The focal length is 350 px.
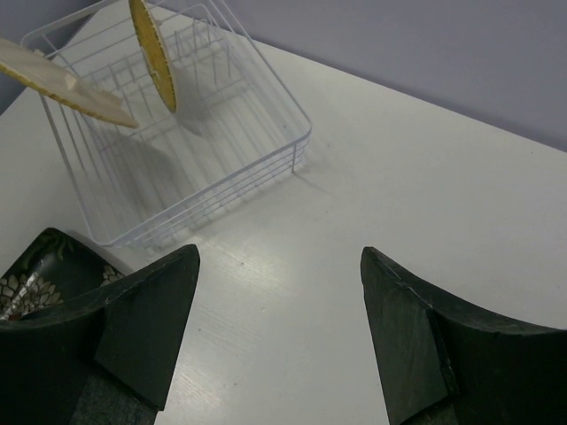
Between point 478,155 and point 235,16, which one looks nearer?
point 478,155

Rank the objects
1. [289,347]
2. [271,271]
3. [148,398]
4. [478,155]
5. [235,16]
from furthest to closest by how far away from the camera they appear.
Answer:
1. [235,16]
2. [478,155]
3. [271,271]
4. [289,347]
5. [148,398]

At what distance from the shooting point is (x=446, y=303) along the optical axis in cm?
8.5

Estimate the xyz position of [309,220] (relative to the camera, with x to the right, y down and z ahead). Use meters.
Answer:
(0.028, 0.014, 0.522)

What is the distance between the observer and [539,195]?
0.51m

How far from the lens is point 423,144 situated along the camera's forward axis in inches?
21.78

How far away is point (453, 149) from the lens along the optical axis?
547 mm

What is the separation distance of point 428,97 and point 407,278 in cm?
54.6

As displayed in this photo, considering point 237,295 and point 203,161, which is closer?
point 237,295

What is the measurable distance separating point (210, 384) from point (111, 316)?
0.43 meters

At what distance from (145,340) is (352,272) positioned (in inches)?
16.37

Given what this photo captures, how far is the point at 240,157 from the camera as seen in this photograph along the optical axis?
1.870ft

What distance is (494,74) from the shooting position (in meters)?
0.48

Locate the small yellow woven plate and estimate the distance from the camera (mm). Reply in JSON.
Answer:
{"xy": [152, 53], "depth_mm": 549}

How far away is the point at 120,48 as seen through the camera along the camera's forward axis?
0.68 metres

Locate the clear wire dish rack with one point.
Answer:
(221, 133)

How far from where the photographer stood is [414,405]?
0.272 ft

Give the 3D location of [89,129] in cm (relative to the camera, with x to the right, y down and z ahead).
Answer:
(-35.5, -14.4, 61.1)

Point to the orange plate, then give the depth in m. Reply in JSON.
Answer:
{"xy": [62, 84], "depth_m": 0.363}

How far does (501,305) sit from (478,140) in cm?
25.6

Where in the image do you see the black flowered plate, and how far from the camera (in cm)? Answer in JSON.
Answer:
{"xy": [35, 266], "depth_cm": 51.0}
